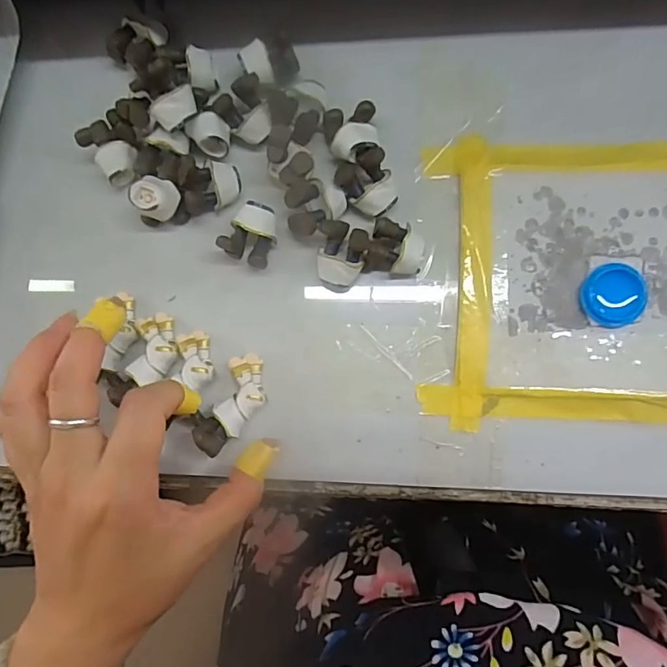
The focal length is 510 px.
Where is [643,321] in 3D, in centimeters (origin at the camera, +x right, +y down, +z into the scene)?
(14.8, -0.5, 25.0)

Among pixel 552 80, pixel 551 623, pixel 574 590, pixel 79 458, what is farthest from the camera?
pixel 574 590

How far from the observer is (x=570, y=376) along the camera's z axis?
0.250 metres

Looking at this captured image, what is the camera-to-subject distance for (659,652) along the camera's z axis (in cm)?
23.6

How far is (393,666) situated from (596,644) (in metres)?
0.100

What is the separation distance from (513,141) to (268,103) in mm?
123

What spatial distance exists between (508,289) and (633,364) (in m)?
0.069

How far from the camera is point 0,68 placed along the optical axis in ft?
0.860

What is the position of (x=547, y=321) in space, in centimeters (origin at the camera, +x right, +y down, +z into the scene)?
(10.4, -0.5, 25.3)

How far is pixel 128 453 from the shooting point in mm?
189

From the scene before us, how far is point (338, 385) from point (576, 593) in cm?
24.6

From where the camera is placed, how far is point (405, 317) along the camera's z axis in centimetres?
26.0

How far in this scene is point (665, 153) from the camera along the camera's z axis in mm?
258

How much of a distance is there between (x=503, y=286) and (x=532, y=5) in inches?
8.26

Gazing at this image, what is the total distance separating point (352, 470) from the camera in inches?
10.02

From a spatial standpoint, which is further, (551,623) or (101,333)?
(551,623)

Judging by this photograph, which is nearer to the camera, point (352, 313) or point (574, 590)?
point (352, 313)

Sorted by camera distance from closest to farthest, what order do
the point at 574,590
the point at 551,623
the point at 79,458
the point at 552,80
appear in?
the point at 79,458 → the point at 551,623 → the point at 552,80 → the point at 574,590

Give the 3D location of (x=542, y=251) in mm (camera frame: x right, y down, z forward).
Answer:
(102, -39, 256)

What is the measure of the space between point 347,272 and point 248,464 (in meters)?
0.103

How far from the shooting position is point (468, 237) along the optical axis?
0.850 feet

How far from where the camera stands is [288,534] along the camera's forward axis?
0.399 metres

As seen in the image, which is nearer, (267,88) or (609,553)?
(267,88)
